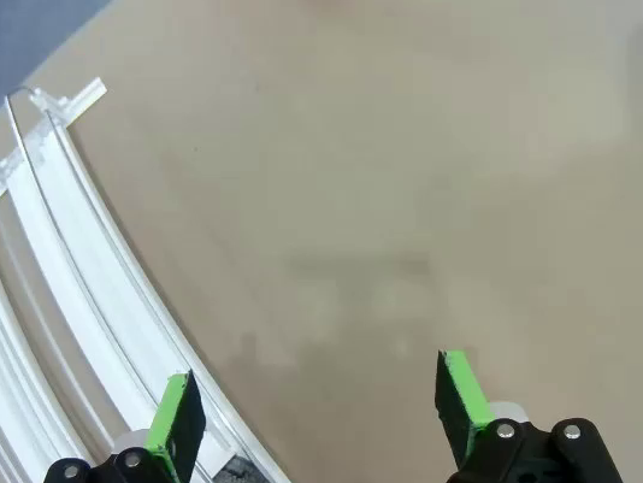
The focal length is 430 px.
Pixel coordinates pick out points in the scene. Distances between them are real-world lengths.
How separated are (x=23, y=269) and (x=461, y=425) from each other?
0.983 ft

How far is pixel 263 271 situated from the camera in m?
0.25

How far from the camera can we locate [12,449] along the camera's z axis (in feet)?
0.81

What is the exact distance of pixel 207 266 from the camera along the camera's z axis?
252 millimetres

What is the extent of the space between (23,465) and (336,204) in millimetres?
300

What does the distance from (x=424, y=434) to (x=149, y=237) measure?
0.20 m

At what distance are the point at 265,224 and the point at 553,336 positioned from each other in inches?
7.16

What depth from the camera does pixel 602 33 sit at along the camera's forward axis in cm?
24.6

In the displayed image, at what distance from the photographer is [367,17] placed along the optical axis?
0.26 meters

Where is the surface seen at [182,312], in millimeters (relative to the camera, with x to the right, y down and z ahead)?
(-83, 42, 249)

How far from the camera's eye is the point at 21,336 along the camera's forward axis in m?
0.26

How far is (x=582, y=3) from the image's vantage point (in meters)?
0.25

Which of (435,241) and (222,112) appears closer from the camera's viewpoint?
(435,241)

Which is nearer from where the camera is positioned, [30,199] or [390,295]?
[390,295]

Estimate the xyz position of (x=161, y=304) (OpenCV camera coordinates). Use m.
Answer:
(-0.096, 0.037, 0.247)

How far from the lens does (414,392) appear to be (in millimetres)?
230

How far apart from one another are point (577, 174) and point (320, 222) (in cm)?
16.2

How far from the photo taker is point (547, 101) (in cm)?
24.4

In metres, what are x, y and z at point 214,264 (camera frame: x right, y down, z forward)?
(-0.063, 0.013, 0.251)

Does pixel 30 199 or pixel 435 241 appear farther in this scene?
pixel 30 199

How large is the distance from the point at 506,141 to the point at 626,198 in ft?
0.30
